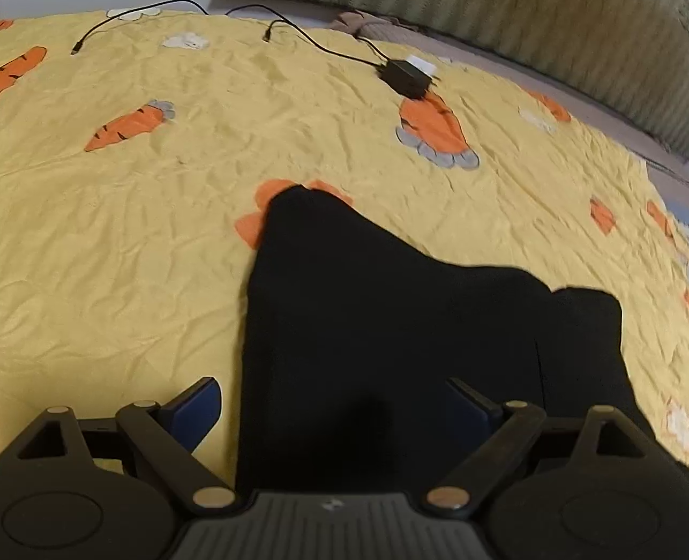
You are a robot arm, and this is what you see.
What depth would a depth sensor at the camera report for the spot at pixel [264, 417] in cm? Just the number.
19.5
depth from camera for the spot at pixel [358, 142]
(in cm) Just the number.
40.4
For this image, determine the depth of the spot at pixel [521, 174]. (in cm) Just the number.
45.9
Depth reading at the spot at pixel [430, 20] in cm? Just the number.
97.1
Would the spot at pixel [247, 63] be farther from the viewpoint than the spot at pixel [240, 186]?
Yes
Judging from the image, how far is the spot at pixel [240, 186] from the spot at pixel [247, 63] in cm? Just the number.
25.8
